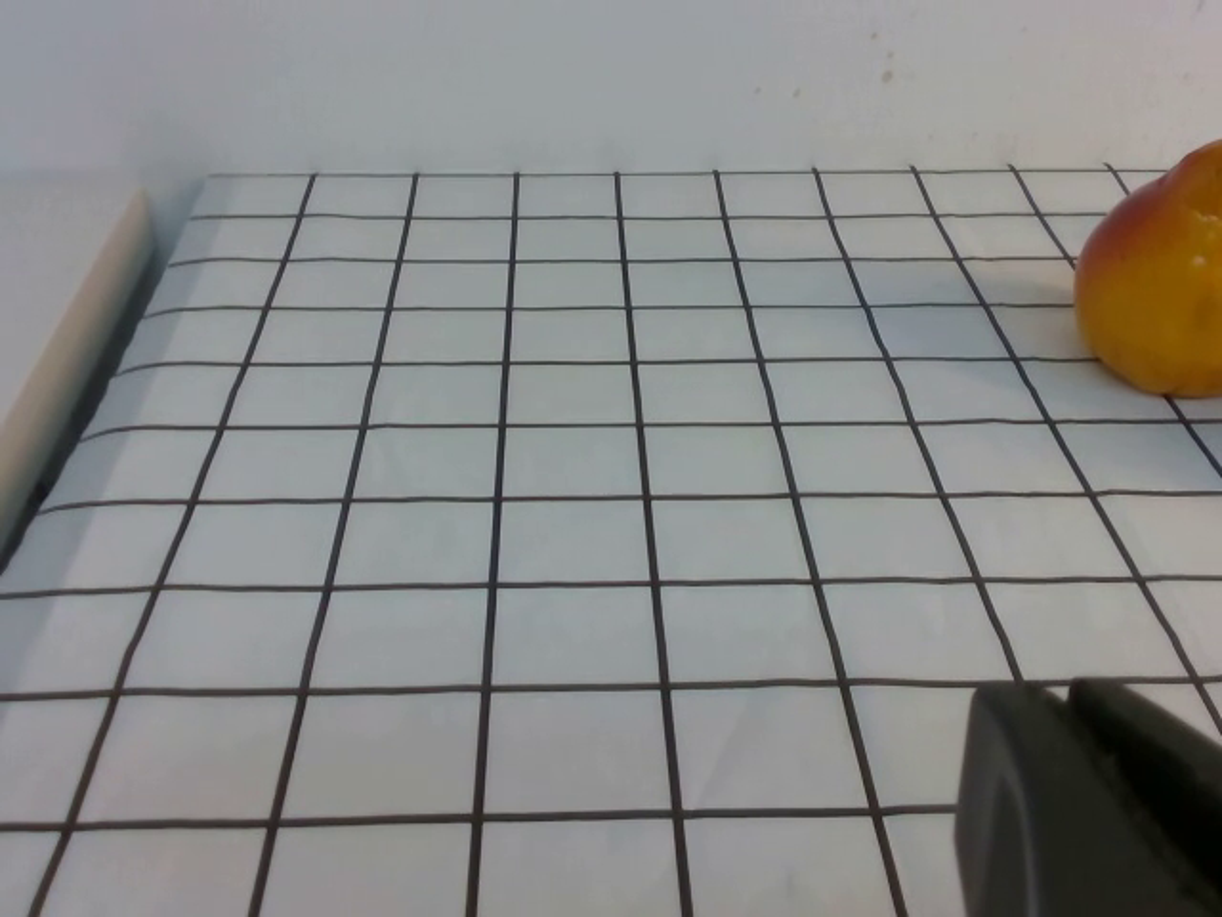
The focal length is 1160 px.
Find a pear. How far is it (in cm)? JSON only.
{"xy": [1159, 287], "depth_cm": 39.3}
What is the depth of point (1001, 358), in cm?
44.0
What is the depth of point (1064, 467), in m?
0.390
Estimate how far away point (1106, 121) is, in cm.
55.9
